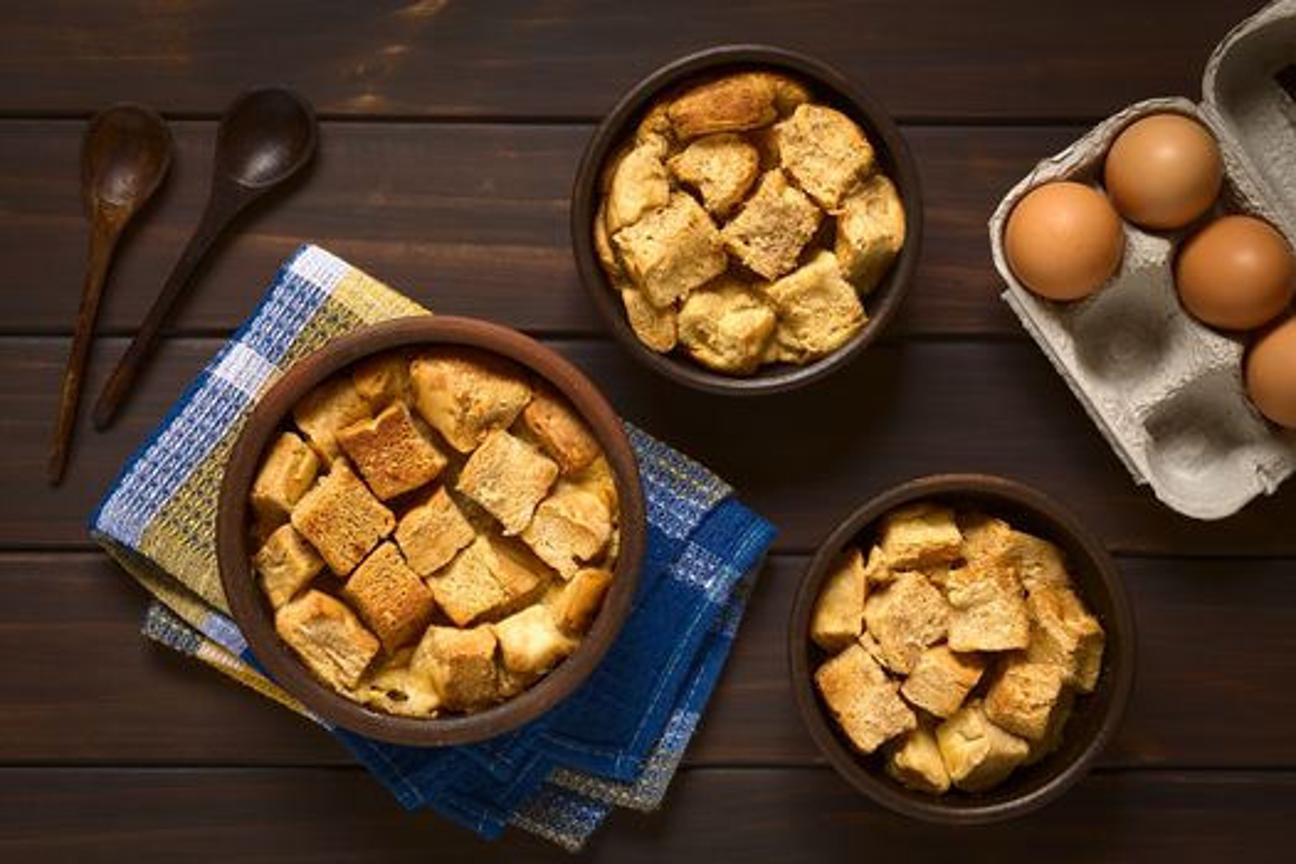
Input: Give me the direct distance from the wooden spoon at (x=109, y=211) to the folded cloth napkin at (x=531, y=756).
Output: 26.7 cm
Input: How far back from the lens is the folded cloth napkin at (x=531, y=756)?
Output: 94.3 cm
Input: How far does the toasted bread piece at (x=341, y=519) lie from the point of view of this shot?
Output: 86.8 cm
Input: Not the pixel distance, the real one: how far is the point at (x=497, y=556) from the diced bread cube at (x=467, y=393)?
Output: 6.1 cm
